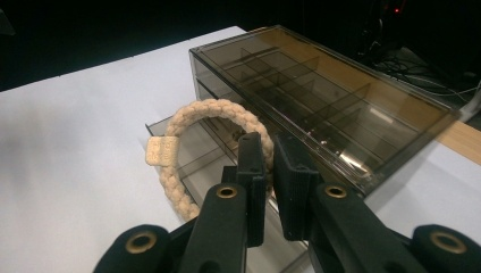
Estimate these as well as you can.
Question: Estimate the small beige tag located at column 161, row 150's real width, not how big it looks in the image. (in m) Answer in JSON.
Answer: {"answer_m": 0.013}

